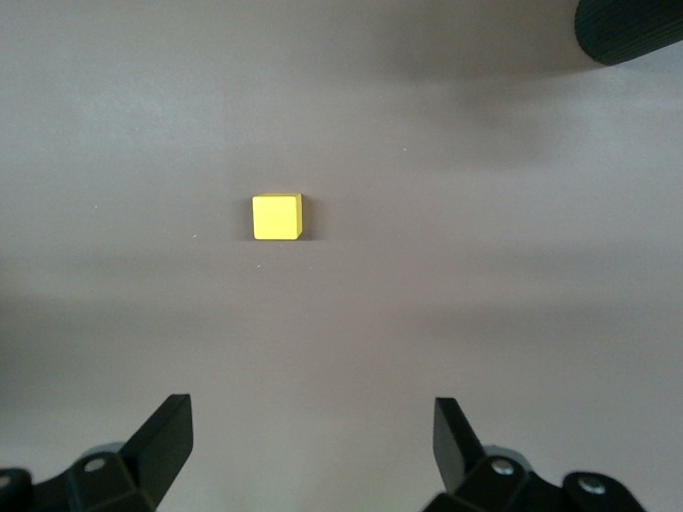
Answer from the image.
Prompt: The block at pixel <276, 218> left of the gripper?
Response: Yes.

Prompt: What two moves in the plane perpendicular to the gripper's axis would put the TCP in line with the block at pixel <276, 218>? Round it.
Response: You'd move 6 cm to the left and 7 cm up.

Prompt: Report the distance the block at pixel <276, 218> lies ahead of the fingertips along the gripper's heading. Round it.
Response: Close to 32 cm.

